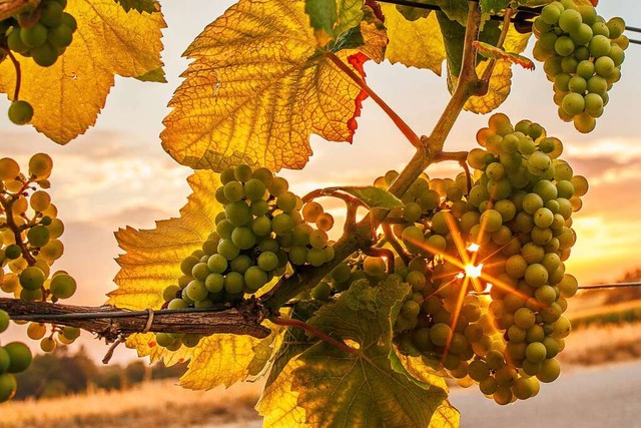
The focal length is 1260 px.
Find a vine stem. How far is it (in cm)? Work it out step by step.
Pixel: (377, 100)
Opposite edges: (329, 52), (420, 143)
Span in the image = sqrt((420 - 329)**2 + (143 - 52)**2) = 129 px
Actual span ~ 7.6 cm
Depth = focal length * actual span / span in the image = 1260 * 7.6 / 129 = 74.2 cm
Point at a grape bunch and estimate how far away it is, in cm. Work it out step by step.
Pixel: (493, 259)
Opposite edges: (483, 393), (509, 120)
Span in the image = sqrt((509 - 483)**2 + (393 - 120)**2) = 274 px
Actual span ~ 15.9 cm
Depth = focal length * actual span / span in the image = 1260 * 15.9 / 274 = 73.1 cm
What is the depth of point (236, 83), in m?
0.77
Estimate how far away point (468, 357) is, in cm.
75.0
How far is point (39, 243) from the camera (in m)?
0.68
